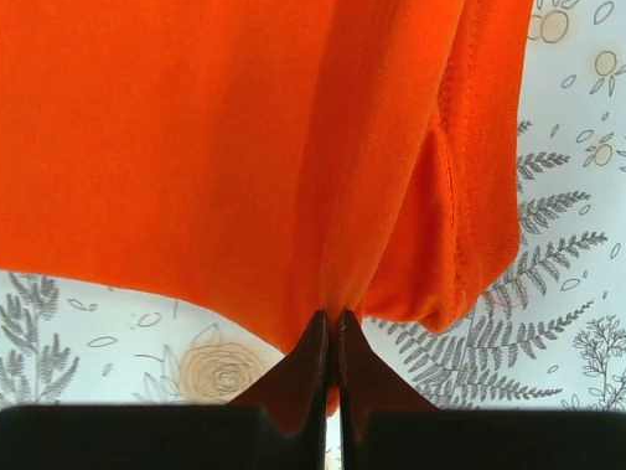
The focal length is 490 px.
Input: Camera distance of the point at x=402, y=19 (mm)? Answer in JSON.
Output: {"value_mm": 147}
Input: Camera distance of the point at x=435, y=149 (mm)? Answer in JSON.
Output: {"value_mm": 167}
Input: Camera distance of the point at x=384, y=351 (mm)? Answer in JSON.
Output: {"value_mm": 209}
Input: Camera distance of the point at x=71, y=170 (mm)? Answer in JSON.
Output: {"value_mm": 189}
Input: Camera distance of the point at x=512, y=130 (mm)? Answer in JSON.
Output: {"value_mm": 176}
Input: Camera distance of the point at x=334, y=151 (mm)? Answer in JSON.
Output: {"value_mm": 166}
